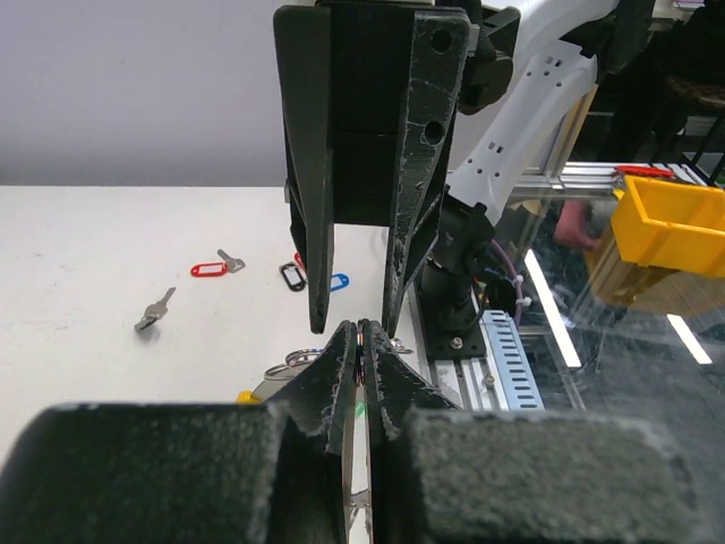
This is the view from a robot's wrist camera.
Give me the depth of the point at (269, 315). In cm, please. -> 54.3 cm
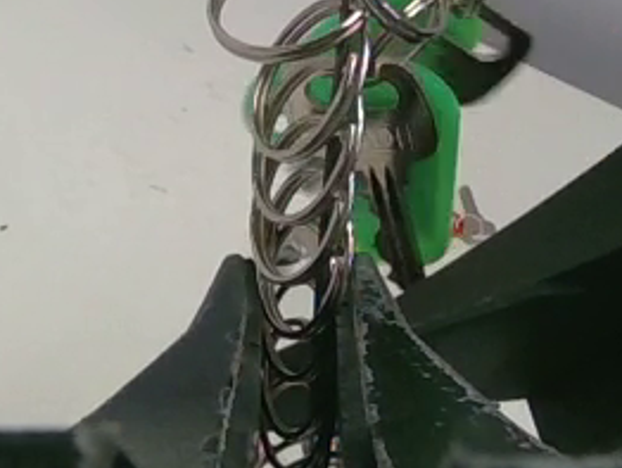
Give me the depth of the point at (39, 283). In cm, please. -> 55.5 cm
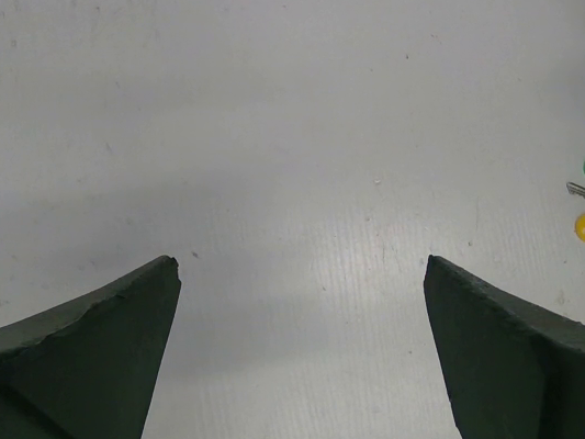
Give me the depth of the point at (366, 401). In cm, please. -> 29.3 cm
